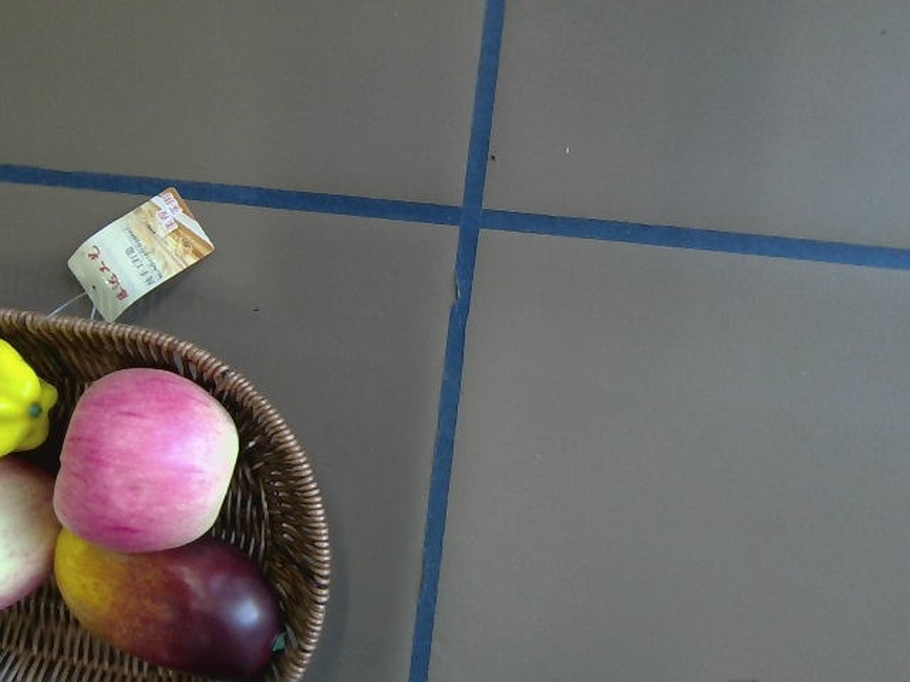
Suppose a robot drags the pink apple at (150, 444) a little to the right. Relative to the image, is that away from the centre or toward the centre?
toward the centre
If the image were rotated by four quarter turns, would the basket at (273, 515) sit on the right or left?
left
Which of the image's two halves, right or left, should you print if you want the part of the basket at (273, 515) out of the print?
right
If the pink apple were shoved to the left across the picture, would it head toward the middle or the edge?
the edge
